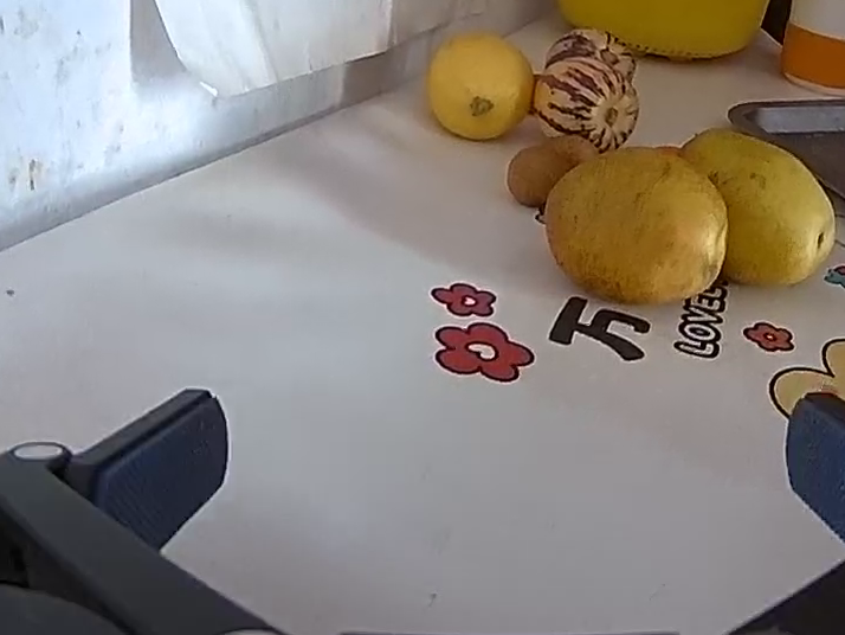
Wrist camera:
Prompt: After rotating the photo 90 degrees counterclockwise, is the lemon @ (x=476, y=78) lower or higher than the orange-and-white cup?
A: higher
B: lower
Response: B

Prompt: Which image half, left or right, should the arm drop a lid in so it shares a side with the yellow fruit @ (x=779, y=206)?
A: left
B: right
Response: B

Prompt: If the orange-and-white cup were perfectly sharp in this shot, would any blur on the yellow fruit @ (x=779, y=206) come from it being behind the focus or in front of the focus?
A: behind the focus
B: in front of the focus
Response: B

Prompt: If you're looking at the lemon in the image and want to look at the orange-and-white cup next, which way do you shift your gaze, left or right?
A: right
B: left
Response: A

Prompt: Considering only the orange-and-white cup and the yellow fruit @ (x=779, y=206), is the yellow fruit @ (x=779, y=206) in the background or the foreground?
A: the foreground
B: the background
Response: A

